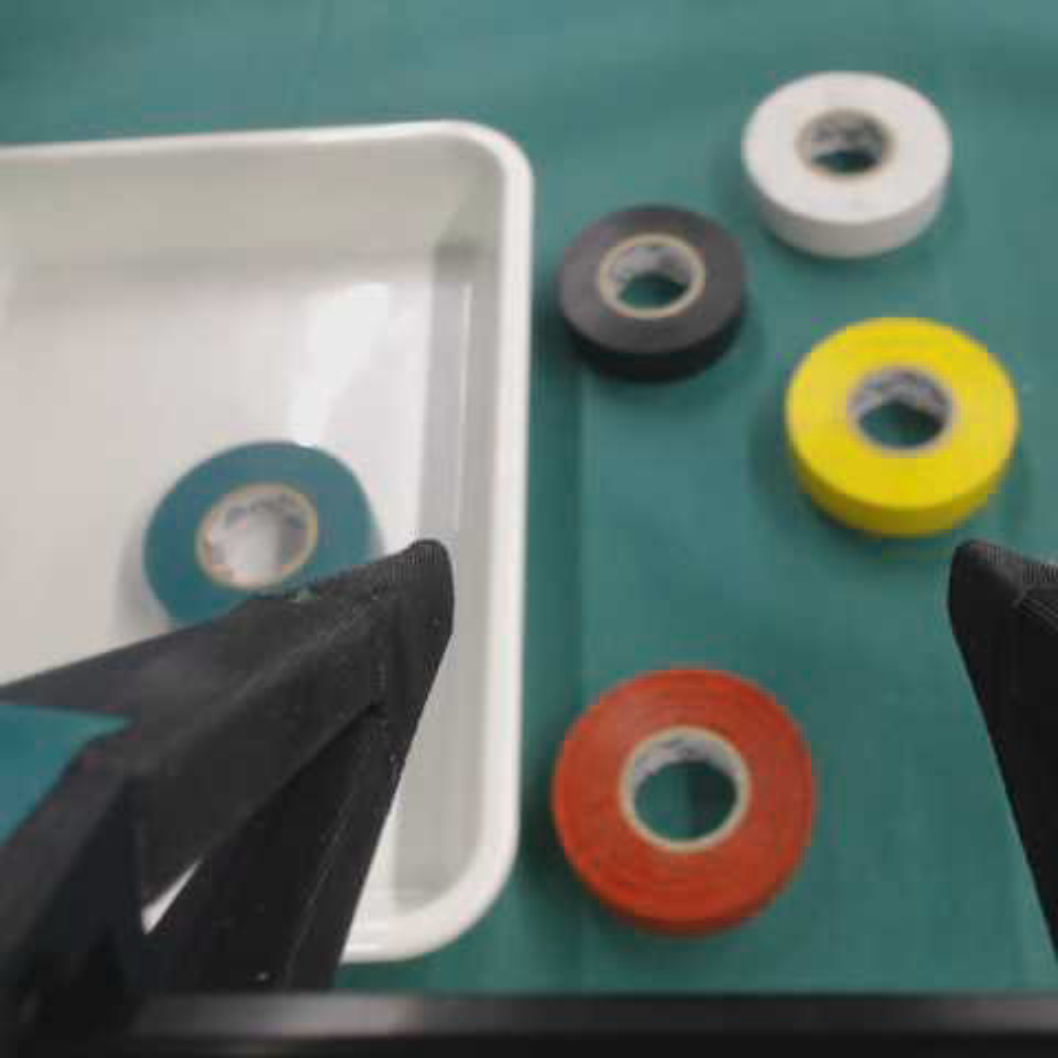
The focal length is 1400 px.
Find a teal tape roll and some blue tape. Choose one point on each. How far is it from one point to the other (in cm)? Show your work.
Teal tape roll: pixel (261, 519), depth ≈ 46.1 cm
Blue tape: pixel (192, 596), depth ≈ 43.5 cm
Difference in the image plane ≈ 2.7 cm
Depth difference = 46.1 − 43.5 = 2.6 cm
Total distance = √(difference in the image plane² + depth difference²) = √(2.7² + 2.6²) = 3.7 cm
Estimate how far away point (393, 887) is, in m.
0.407
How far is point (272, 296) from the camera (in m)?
0.520
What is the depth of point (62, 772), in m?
0.093
